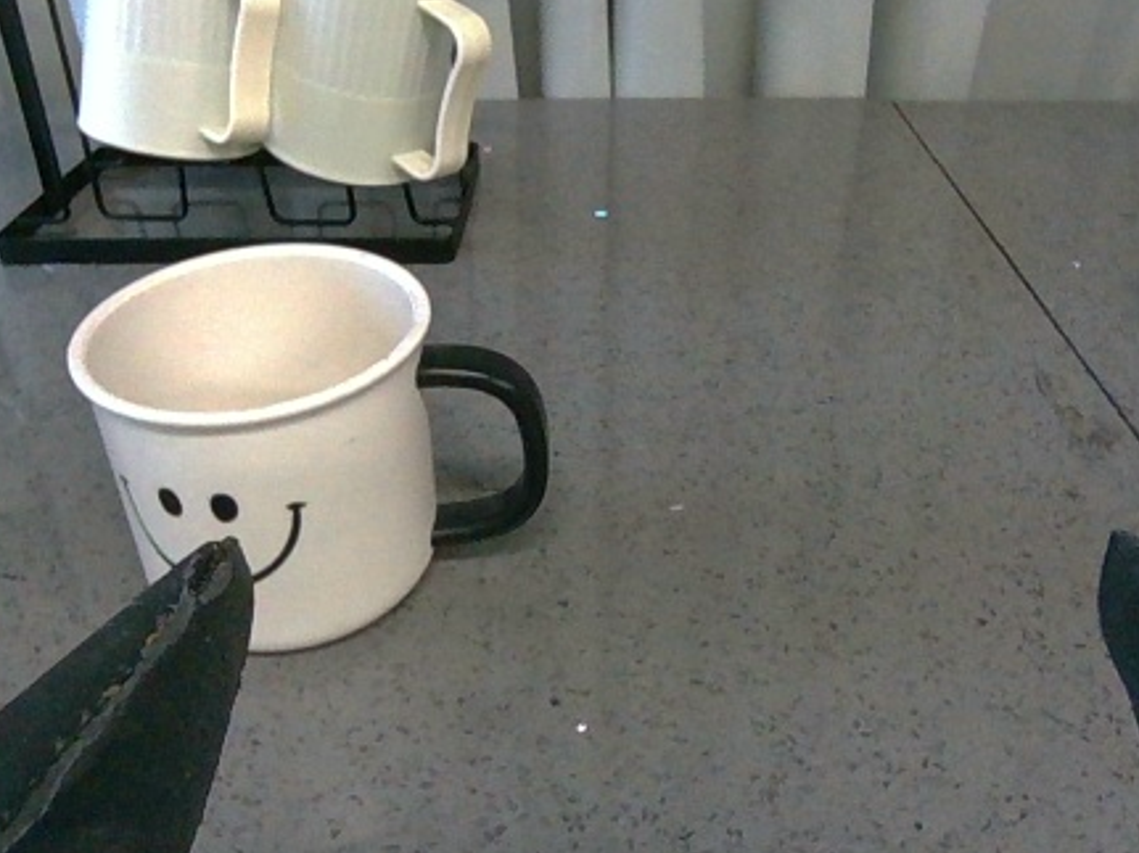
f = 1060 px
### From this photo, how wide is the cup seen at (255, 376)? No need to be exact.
11cm

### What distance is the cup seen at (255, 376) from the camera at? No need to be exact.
33cm

